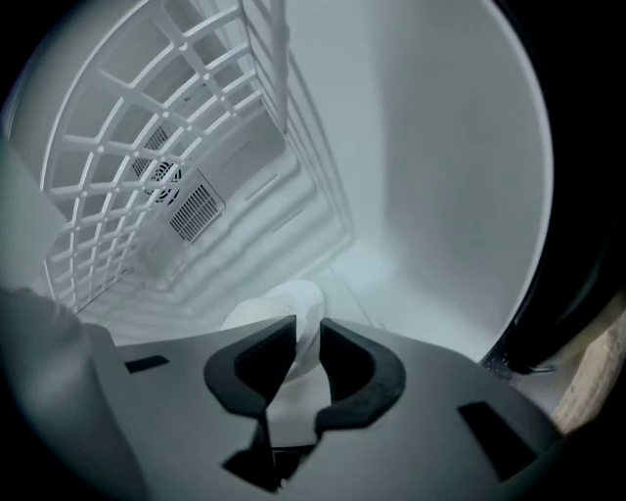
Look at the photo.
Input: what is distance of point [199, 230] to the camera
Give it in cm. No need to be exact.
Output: 20
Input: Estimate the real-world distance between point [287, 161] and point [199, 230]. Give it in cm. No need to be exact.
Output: 17
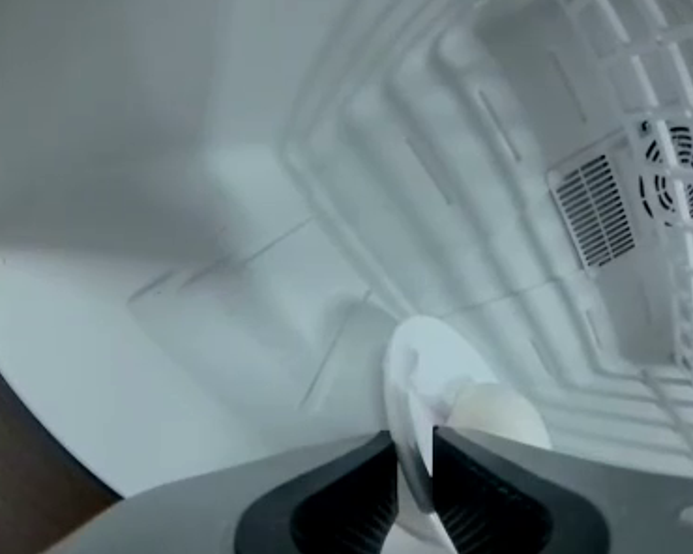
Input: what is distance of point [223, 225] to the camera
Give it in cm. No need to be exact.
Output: 13
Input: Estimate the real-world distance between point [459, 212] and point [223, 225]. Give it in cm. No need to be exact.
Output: 16
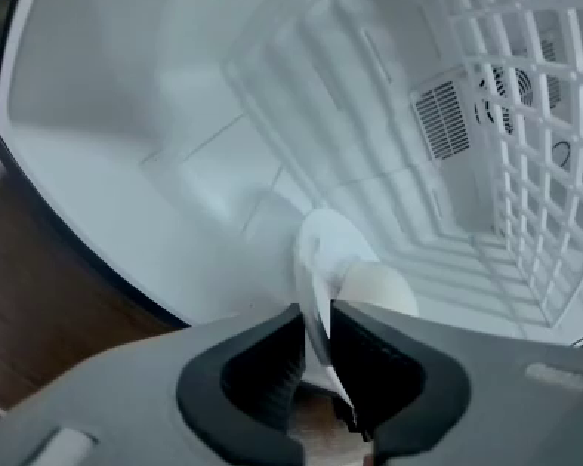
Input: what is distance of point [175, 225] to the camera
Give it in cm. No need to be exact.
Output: 11
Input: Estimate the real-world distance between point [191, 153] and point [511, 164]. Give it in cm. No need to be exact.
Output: 26
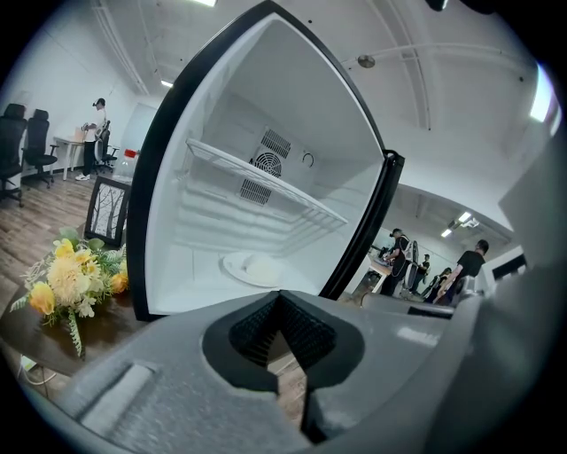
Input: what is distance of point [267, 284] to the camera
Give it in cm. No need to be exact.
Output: 29
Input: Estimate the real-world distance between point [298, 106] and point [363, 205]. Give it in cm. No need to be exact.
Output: 28
